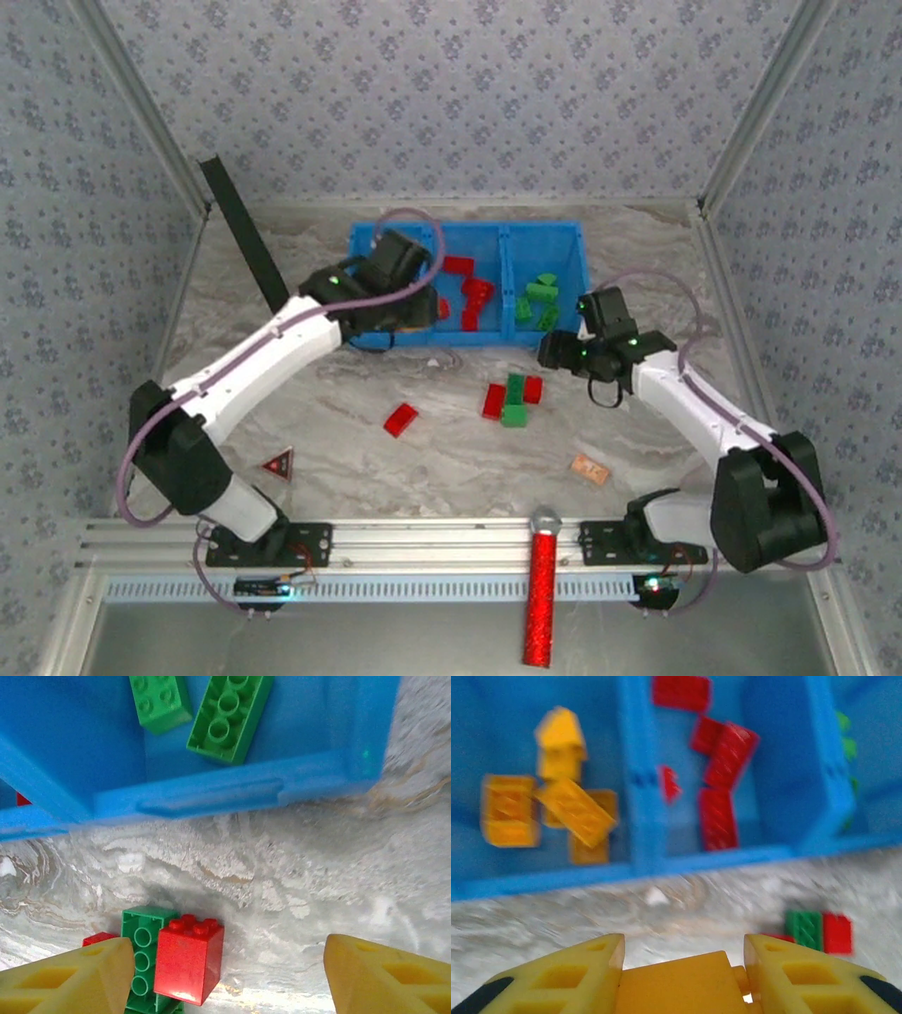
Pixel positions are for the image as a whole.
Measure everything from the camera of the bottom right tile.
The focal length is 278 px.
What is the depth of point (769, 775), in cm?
29.1
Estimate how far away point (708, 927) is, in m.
0.296
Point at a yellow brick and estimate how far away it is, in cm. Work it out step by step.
Location: (676, 985)
Edges: (620, 982), (746, 982)
Span in the image = 746 − 620 = 126 px
Real span ≈ 3.9 cm
Depth = focal length × real span ÷ span in the image = 278 × 3.9 ÷ 126 = 8.6 cm
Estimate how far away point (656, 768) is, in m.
0.190
